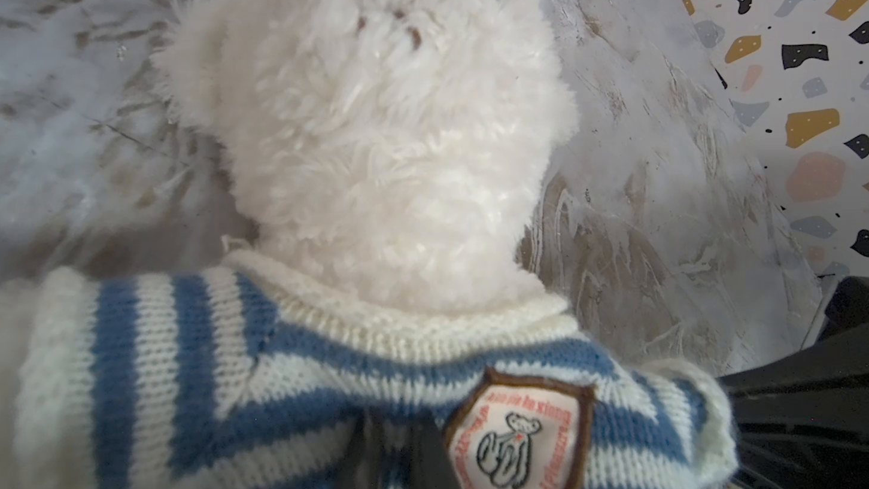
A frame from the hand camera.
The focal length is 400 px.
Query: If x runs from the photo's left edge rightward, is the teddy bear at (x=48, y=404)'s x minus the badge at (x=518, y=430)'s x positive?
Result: no
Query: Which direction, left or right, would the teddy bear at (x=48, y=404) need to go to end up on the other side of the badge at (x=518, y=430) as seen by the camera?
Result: right
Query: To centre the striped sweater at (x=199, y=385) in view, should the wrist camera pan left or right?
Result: left
